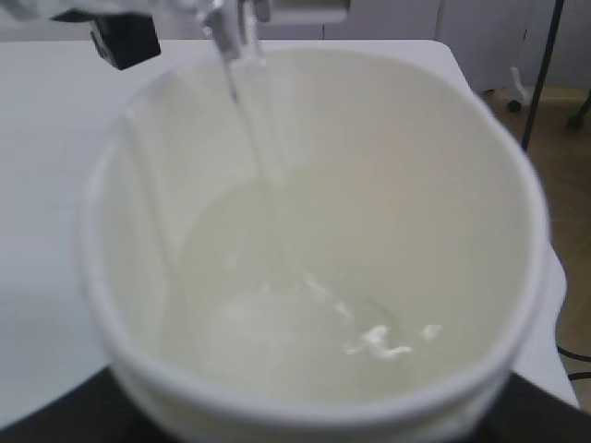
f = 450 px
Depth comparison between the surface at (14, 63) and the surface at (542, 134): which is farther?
the surface at (542, 134)

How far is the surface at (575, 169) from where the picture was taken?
1.4 m

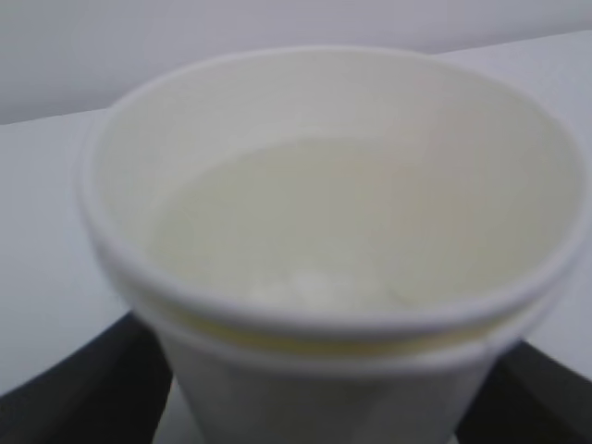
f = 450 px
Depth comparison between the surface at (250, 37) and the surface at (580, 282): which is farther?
the surface at (250, 37)

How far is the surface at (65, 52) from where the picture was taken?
0.3 m

